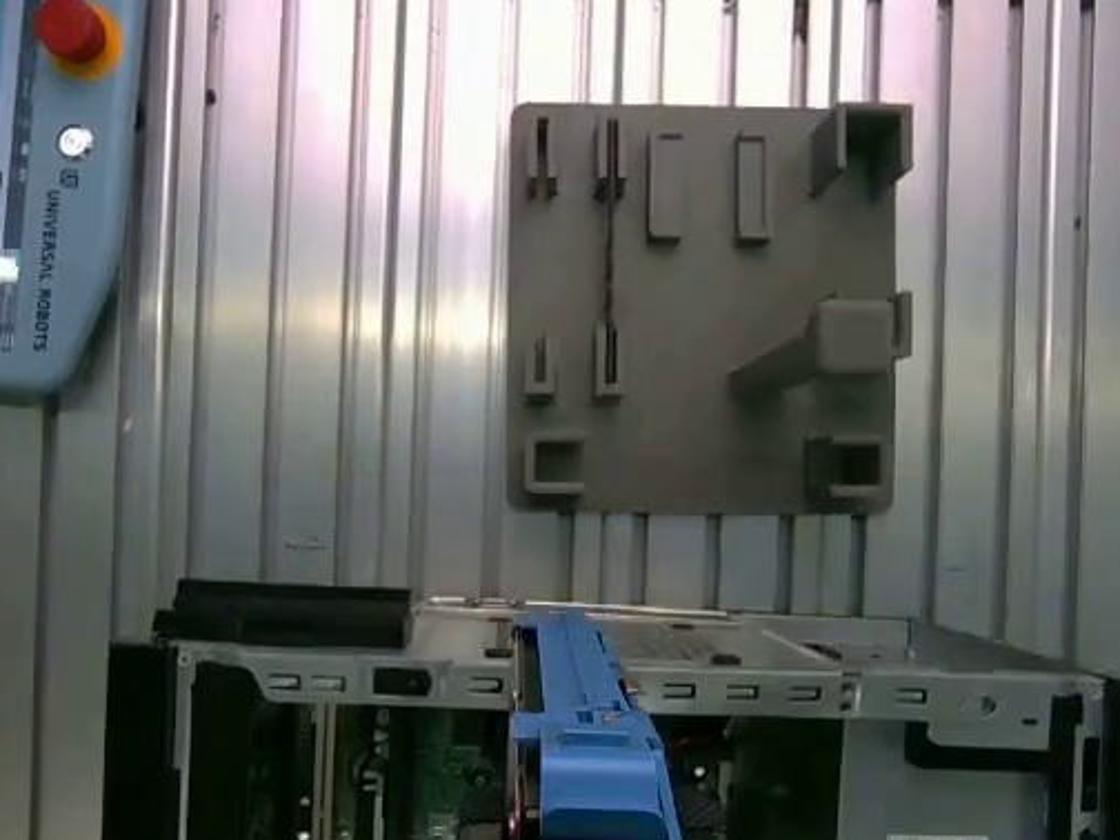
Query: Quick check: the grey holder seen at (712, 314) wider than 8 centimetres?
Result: Yep.
